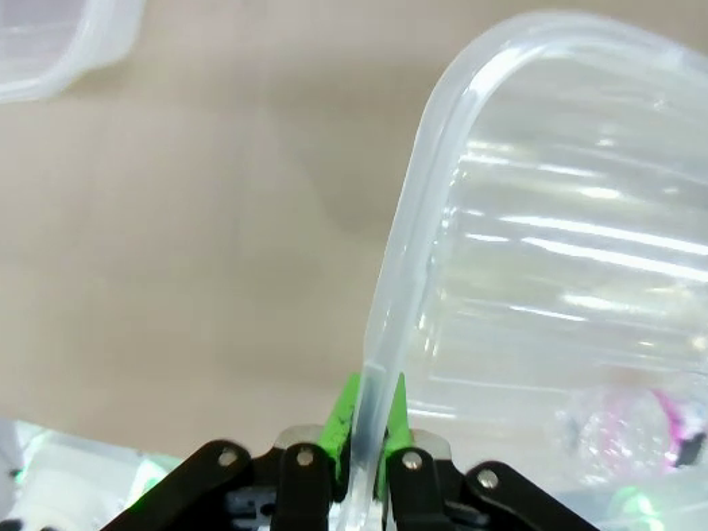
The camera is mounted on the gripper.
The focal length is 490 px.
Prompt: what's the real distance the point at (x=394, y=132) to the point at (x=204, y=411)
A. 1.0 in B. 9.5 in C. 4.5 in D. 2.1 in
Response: B. 9.5 in

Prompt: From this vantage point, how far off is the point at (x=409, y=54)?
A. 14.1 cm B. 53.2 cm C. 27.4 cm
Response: C. 27.4 cm

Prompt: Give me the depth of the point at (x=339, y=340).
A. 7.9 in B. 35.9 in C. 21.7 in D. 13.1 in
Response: D. 13.1 in

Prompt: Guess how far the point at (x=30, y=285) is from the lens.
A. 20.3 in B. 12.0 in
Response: B. 12.0 in

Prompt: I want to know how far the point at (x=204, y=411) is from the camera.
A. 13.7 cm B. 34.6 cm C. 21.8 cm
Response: B. 34.6 cm

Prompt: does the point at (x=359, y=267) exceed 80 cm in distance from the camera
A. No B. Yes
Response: A. No

